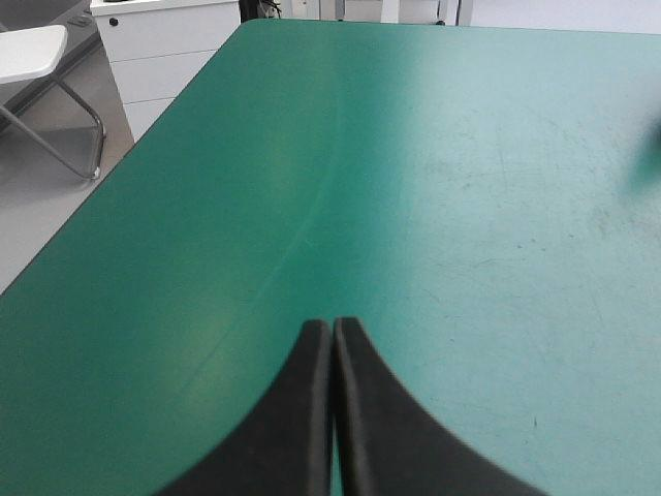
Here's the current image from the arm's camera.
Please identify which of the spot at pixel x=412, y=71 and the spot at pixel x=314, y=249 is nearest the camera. Depth-wise, of the spot at pixel x=412, y=71 and the spot at pixel x=314, y=249, the nearer is the spot at pixel x=314, y=249.
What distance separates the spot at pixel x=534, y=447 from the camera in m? Looking through the camera, the spot at pixel x=534, y=447 is about 0.259 m away.
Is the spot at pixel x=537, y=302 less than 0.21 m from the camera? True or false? False
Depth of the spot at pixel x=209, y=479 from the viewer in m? From where the picture was taken, the spot at pixel x=209, y=479 is about 0.061 m away.
